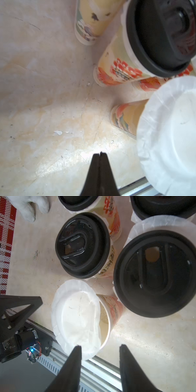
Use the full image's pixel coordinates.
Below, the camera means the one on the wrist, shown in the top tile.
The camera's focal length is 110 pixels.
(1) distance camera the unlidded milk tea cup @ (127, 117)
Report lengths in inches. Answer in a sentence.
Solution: Seen from the camera, the unlidded milk tea cup @ (127, 117) lies at a depth of 7.5 inches.
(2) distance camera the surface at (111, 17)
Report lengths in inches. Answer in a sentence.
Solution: Seen from the camera, the surface at (111, 17) lies at a depth of 6.9 inches.
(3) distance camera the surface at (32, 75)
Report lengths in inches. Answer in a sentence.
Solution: Seen from the camera, the surface at (32, 75) lies at a depth of 8.7 inches.
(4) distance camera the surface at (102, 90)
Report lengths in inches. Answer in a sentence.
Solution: Seen from the camera, the surface at (102, 90) lies at a depth of 10.6 inches.
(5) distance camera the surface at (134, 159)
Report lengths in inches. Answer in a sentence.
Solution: Seen from the camera, the surface at (134, 159) lies at a depth of 11.2 inches.
